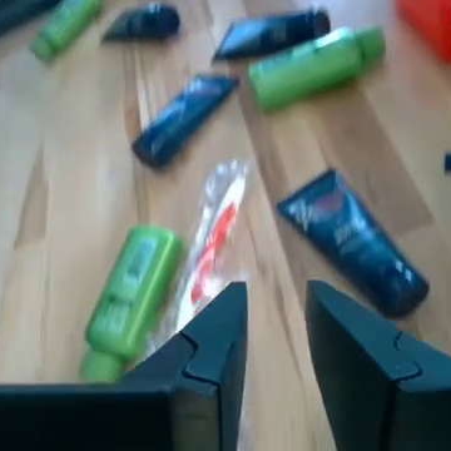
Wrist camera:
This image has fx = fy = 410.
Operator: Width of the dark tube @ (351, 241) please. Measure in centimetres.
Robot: I'd estimate 3.4 cm.
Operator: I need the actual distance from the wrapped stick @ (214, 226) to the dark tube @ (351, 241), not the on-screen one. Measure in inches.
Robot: Around 3.5 in, point to point.
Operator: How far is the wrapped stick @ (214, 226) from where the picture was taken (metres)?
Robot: 0.261 m.
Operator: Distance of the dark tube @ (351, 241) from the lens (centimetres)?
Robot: 21.3 cm or so.
